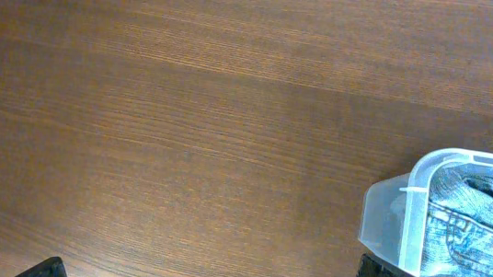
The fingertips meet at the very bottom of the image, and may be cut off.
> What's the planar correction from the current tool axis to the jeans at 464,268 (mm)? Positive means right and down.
+188, +94
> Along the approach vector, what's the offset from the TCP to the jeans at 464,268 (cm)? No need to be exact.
10
